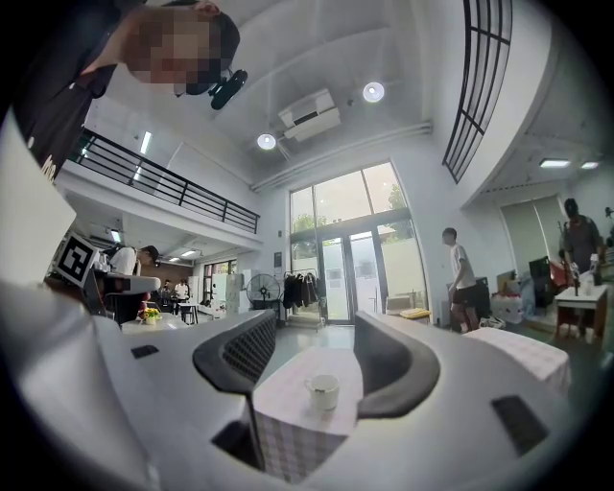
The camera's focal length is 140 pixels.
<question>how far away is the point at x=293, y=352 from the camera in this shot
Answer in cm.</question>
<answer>roughly 205.3 centimetres</answer>
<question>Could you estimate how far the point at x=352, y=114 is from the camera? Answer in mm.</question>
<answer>roughly 3345 millimetres</answer>
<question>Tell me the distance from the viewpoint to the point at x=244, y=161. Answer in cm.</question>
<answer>roughly 470.6 centimetres</answer>
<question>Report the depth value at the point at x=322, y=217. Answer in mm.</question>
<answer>roughly 4219 millimetres</answer>
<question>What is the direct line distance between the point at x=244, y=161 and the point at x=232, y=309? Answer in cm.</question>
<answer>roughly 523.2 centimetres</answer>
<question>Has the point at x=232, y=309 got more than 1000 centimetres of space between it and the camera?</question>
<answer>no</answer>
